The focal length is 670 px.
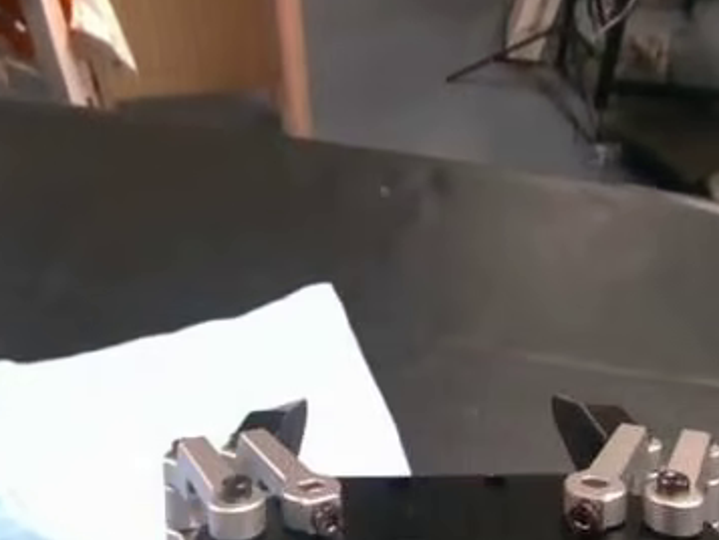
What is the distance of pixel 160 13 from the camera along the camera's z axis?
1.755 m

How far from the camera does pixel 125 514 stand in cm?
24.5

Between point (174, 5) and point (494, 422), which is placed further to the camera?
point (174, 5)

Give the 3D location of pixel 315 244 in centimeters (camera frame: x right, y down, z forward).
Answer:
(-2.3, -1.3, 35.2)

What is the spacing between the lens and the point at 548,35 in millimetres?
2200

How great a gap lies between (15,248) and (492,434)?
0.854ft

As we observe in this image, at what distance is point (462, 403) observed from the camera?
0.910 ft

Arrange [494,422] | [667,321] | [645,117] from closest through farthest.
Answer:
1. [494,422]
2. [667,321]
3. [645,117]

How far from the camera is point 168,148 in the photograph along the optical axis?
42.3 centimetres

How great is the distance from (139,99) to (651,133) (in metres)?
1.514

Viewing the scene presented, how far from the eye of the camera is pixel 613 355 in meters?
0.295

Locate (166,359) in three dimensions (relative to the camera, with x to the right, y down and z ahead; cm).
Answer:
(-8.4, 3.9, 29.5)

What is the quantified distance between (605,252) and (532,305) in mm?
60

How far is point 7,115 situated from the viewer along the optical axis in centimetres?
45.3

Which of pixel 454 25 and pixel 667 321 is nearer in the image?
pixel 667 321

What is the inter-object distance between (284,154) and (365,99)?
1.857 m

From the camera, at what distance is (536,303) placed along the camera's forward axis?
0.320 metres

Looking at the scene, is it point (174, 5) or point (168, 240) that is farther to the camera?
point (174, 5)

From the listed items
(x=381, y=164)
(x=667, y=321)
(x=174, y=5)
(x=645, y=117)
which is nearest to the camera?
(x=667, y=321)

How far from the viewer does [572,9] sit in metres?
1.895

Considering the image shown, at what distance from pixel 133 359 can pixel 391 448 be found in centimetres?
12.0

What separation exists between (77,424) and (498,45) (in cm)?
252.1

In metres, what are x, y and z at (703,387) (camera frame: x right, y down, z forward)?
(0.151, 0.052, 0.281)
